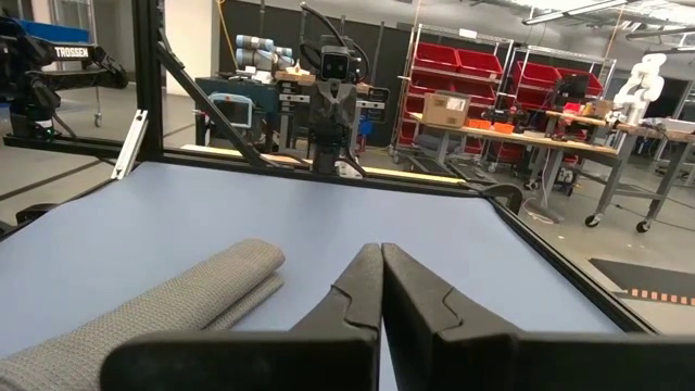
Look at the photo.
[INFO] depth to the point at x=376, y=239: 53.2 centimetres
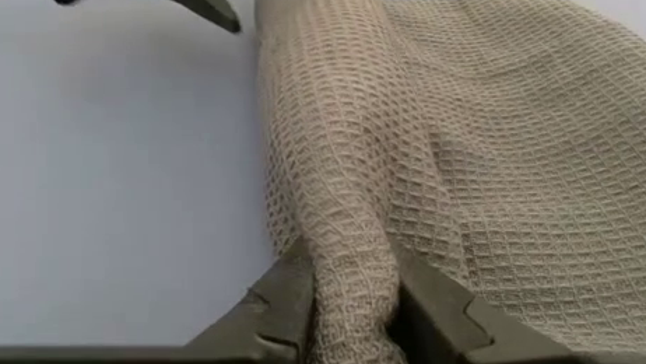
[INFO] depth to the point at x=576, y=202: 16.2 centimetres
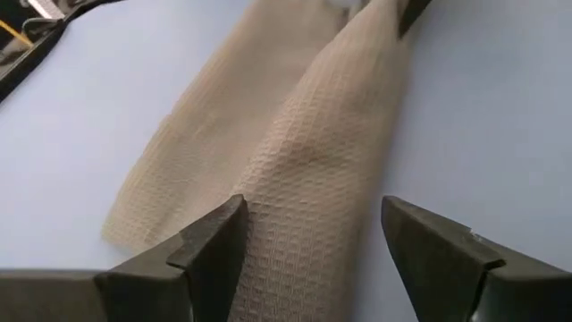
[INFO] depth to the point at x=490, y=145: 14.5 centimetres
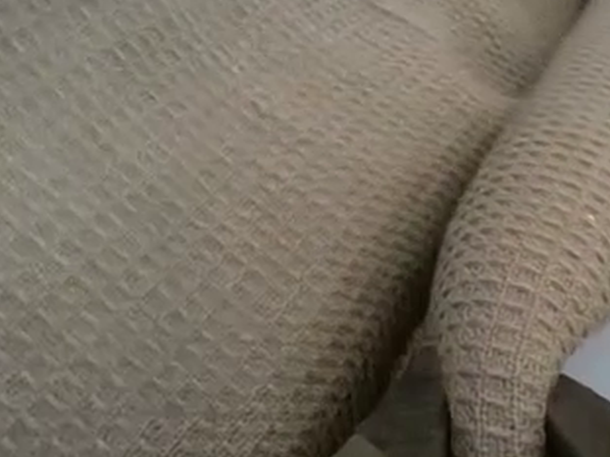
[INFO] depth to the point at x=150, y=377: 10.4 centimetres
